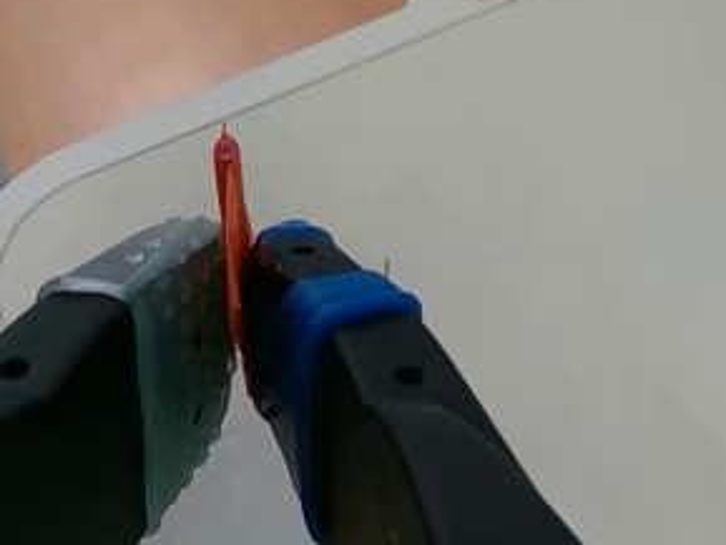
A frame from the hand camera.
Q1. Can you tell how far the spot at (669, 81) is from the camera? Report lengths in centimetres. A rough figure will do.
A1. It's 34 centimetres away.

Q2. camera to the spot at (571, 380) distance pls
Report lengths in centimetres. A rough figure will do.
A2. It's roughly 29 centimetres from the lens.

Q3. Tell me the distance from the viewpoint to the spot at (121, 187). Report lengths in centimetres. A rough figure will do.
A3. Depth: 35 centimetres.

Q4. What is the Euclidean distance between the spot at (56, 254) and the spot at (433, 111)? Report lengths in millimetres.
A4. It comes to 140 millimetres.

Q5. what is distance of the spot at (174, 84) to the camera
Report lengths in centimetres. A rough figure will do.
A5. 67 centimetres, roughly.

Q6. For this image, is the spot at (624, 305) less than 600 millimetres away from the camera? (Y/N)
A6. Y

